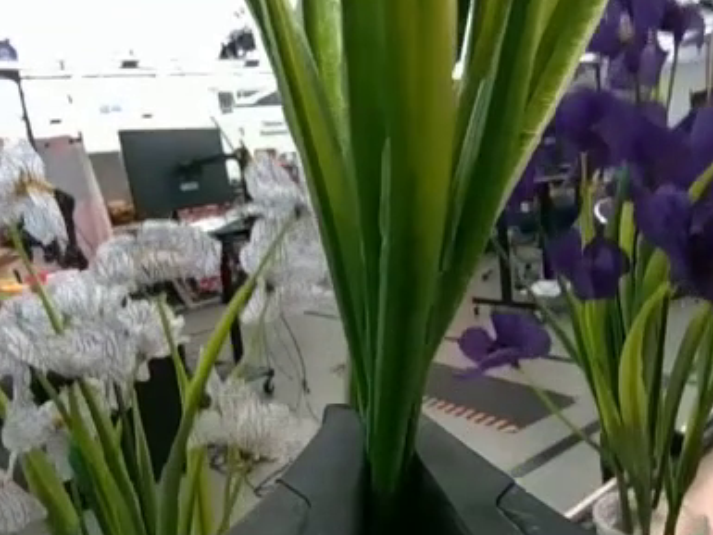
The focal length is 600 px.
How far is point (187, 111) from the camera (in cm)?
455.6
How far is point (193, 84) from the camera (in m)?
4.556
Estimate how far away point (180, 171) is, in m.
3.125
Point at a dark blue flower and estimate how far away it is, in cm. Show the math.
Pixel: (591, 265)
Endpoints: (565, 231), (615, 293)
Apparent size = sqrt((615 - 565)^2 + (293 - 231)^2) = 80 px
Real size: about 2.4 cm
Distance = focal length * real size / apparent size = 600 * 2.4 / 80 = 18.0 cm
